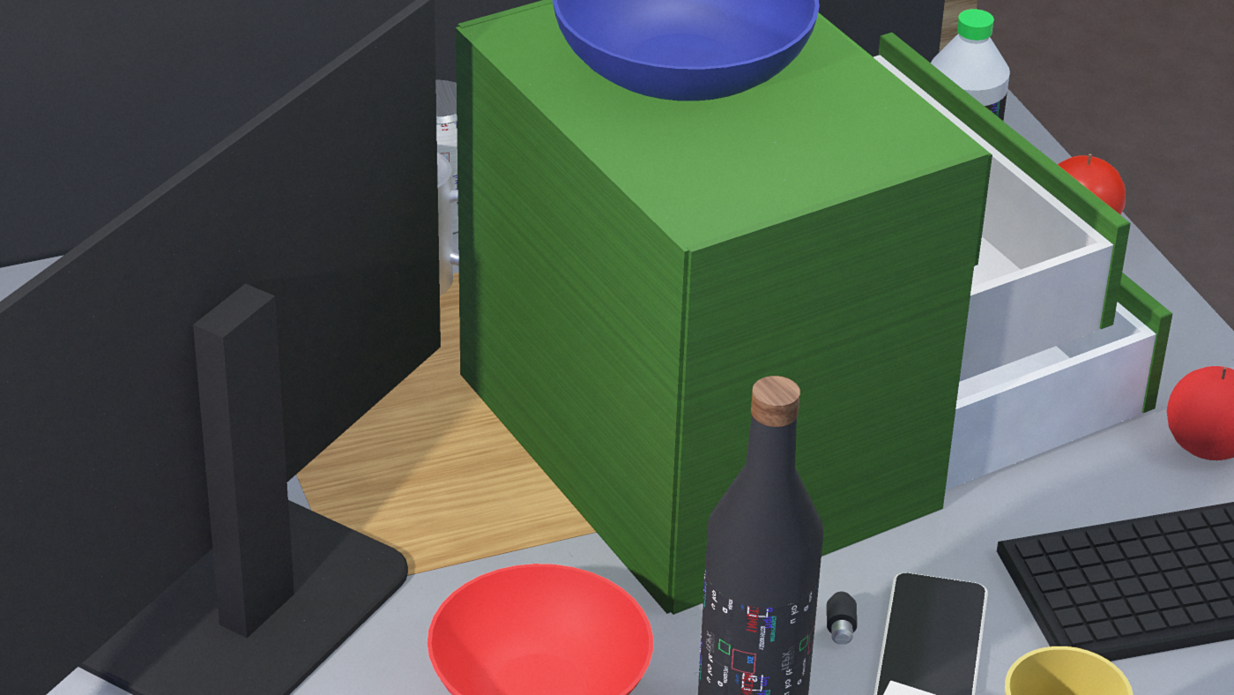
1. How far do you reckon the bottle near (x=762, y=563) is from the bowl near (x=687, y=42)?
I get 43 centimeters.
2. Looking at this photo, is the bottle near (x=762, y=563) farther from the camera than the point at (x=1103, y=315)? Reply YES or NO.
NO.
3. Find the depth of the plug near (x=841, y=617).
Estimated at 198 centimeters.
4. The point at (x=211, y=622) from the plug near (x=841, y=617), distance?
Best guess: 45 centimeters.
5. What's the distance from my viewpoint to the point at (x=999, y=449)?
Maybe 212 centimeters.
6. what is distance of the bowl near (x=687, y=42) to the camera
Somewhere near 200 centimeters.
